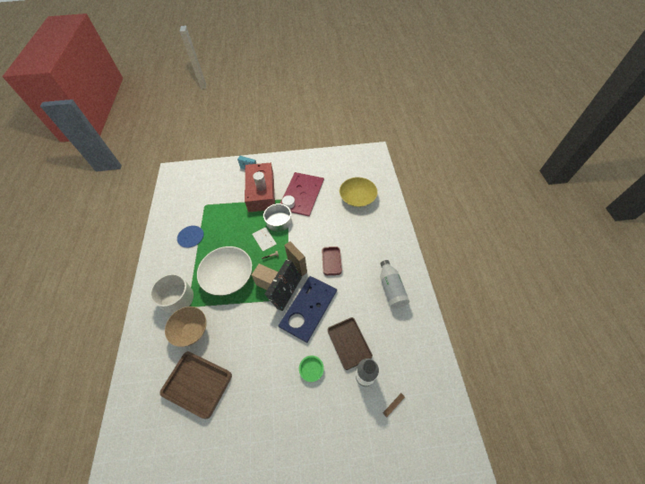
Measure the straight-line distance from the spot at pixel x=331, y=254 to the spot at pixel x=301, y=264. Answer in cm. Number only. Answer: 14
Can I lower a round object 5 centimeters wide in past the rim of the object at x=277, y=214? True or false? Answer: True
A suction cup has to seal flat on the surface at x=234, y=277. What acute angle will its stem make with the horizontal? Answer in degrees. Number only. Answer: 89
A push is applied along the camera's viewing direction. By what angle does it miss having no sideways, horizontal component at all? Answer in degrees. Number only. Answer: 33
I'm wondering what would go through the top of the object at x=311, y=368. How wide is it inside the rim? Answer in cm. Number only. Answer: 6
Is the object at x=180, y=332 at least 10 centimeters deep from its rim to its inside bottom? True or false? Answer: False
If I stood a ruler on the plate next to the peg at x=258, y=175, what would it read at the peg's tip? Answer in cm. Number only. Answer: 6
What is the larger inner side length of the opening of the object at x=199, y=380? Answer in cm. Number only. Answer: 14
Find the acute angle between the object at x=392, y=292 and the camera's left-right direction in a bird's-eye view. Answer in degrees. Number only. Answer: 78
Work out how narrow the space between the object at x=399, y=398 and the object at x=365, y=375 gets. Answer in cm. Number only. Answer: 7
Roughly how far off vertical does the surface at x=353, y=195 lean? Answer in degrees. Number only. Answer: 88
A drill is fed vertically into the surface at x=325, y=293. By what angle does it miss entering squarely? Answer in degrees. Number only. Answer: 0
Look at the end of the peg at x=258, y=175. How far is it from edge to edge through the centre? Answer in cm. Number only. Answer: 4
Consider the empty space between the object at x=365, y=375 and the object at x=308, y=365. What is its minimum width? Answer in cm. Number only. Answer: 9
